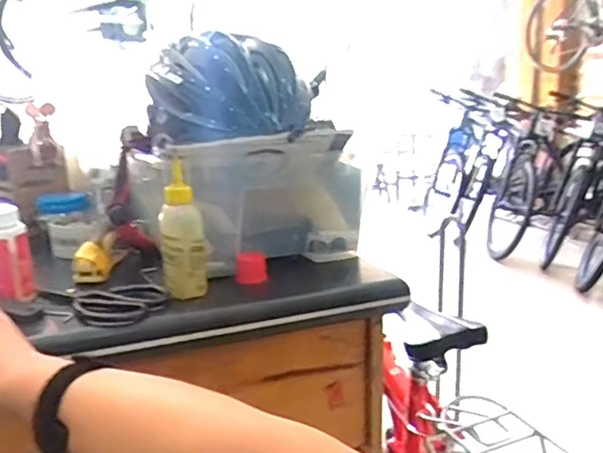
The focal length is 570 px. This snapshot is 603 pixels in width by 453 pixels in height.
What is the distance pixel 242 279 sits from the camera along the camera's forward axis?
2.116 ft

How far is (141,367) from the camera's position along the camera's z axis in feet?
1.87

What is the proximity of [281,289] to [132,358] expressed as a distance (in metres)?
0.18

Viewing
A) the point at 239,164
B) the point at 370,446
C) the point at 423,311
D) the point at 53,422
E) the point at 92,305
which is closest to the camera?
the point at 53,422

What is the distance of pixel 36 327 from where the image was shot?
54.6 centimetres

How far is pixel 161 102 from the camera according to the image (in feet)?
2.23

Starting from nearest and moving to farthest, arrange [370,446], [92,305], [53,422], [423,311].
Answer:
[53,422]
[92,305]
[370,446]
[423,311]

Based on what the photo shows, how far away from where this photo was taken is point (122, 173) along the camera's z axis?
28.73 inches

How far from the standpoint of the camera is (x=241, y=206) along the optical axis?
0.66 m

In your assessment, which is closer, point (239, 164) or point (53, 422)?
point (53, 422)

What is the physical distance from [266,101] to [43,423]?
403mm

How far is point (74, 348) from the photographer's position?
1.762 feet

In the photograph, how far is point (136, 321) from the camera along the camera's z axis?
55.4cm

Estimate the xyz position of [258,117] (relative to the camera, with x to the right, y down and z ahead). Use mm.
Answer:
(-48, -121, 634)

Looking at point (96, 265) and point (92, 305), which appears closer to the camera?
point (92, 305)

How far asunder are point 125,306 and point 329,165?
0.930 feet

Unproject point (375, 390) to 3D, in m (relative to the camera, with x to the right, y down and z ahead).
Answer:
(0.091, 0.202, 0.703)

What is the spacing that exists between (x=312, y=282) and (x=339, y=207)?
0.10 metres

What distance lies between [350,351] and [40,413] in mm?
371

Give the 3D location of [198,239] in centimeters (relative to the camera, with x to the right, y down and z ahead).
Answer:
(-10.7, 1.4, 59.2)

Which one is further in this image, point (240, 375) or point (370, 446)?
point (370, 446)

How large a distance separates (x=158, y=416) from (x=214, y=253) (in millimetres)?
359

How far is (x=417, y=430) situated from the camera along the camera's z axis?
3.679 ft
